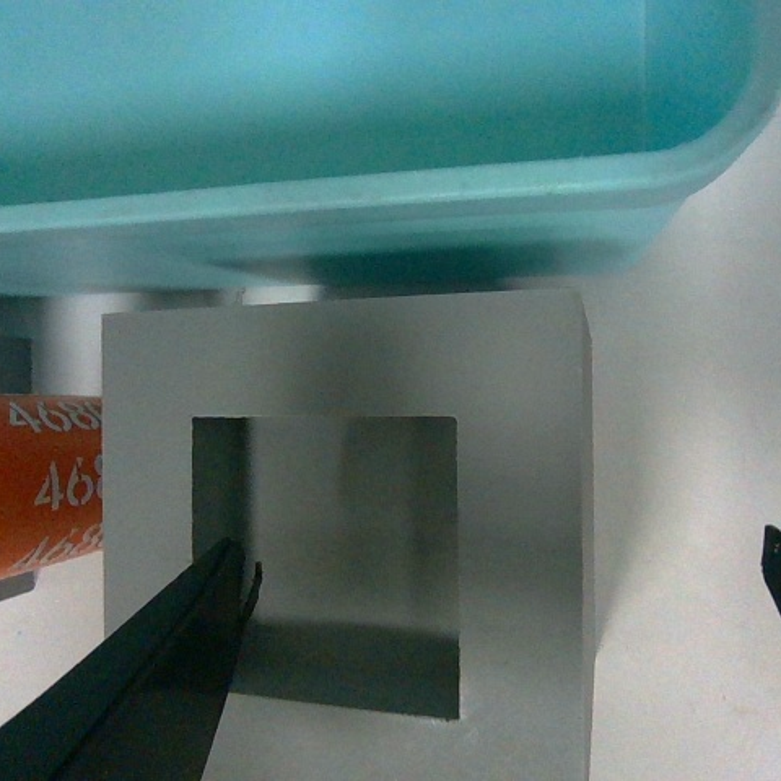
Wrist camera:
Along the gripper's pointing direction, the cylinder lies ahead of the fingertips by 3.9 cm.
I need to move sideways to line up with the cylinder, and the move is 10.2 cm to the left.
